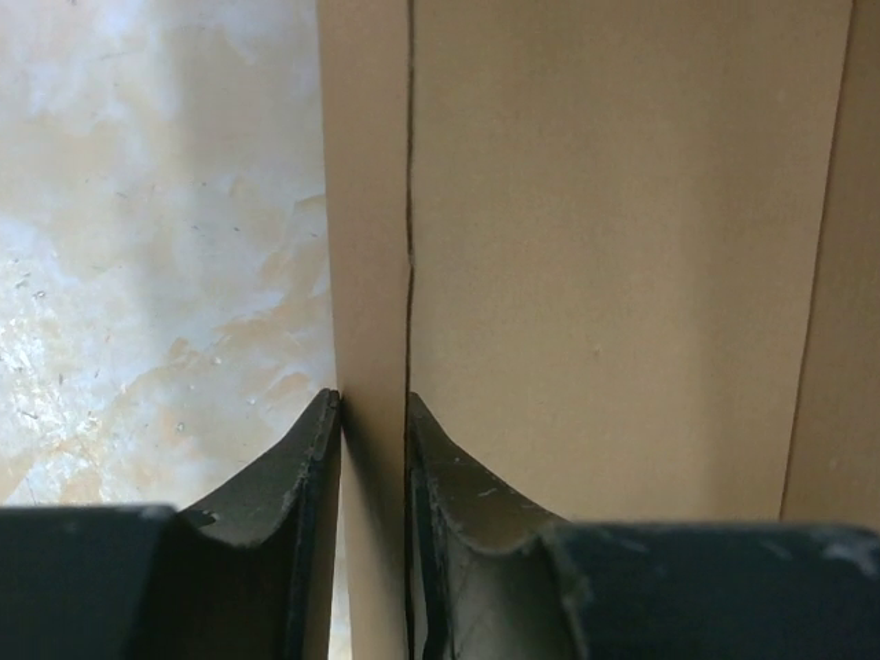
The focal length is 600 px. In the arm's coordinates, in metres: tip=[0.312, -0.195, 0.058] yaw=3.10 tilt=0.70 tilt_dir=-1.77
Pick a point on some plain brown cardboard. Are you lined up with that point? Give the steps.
Plain brown cardboard: pixel (866, 439)
Spot straight below the gripper: (368, 407)
Gap right in the image ~ 0.186 m
Gap up in the image ~ -0.030 m
Image right, in the arm's axes = (cos(yaw), sin(yaw)) = (cos(3.10), sin(3.10)) = (-0.999, 0.042)
Image up, in the arm's axes = (-sin(yaw), cos(yaw)) = (-0.042, -0.999)
Move = gap right * image right + gap up * image up = 0.186 * (-0.999, 0.042) + (-0.030) * (-0.042, -0.999) = (-0.185, 0.038) m
Goal = tip + move = (0.312, -0.195) + (-0.185, 0.038) = (0.127, -0.157) m
Distance to move = sqrt((-0.185)**2 + 0.038**2) = 0.189 m
Lined up (within 0.02 m)? 0.189 >= 0.02, so no
